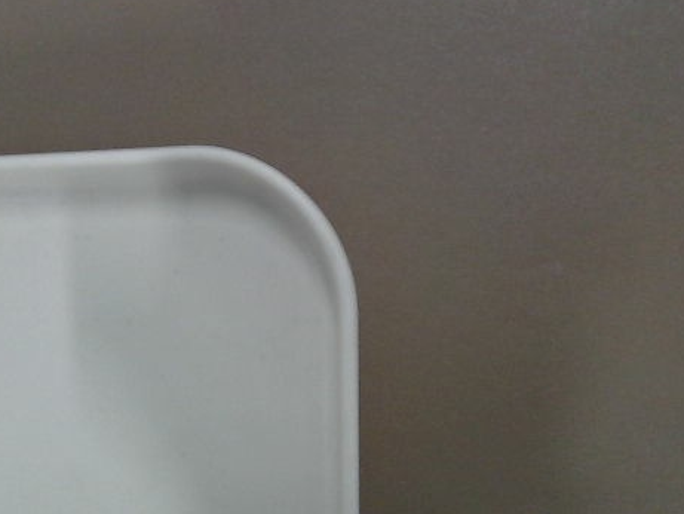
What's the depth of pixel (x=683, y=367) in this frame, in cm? 22 cm
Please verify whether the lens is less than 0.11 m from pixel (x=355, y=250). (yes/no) No
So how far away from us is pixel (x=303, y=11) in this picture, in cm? 24 cm
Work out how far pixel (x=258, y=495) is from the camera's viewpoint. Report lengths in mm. 199 mm
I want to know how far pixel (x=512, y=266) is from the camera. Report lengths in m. 0.23 m
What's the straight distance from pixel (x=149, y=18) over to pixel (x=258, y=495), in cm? 17 cm
